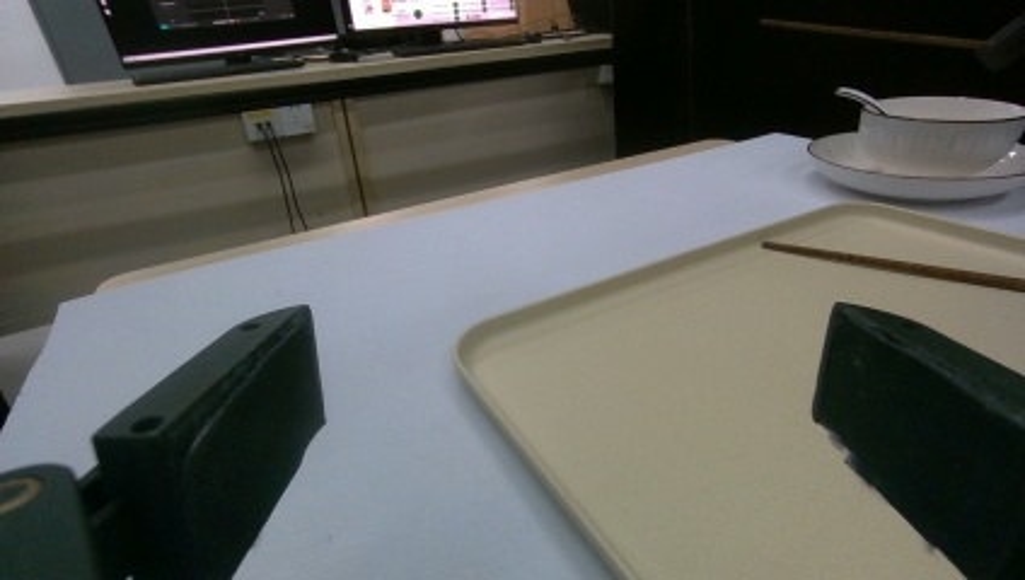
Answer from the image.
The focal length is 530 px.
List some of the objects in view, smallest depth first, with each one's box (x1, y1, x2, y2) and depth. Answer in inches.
beige tray: [457, 205, 1025, 580], 9.8 in
brown wooden chopstick: [761, 242, 1025, 292], 12.5 in
white bowl: [858, 97, 1025, 176], 17.0 in
spoon: [836, 87, 887, 116], 19.4 in
white plate: [807, 133, 1025, 201], 20.6 in
white power outlet: [242, 104, 317, 143], 54.3 in

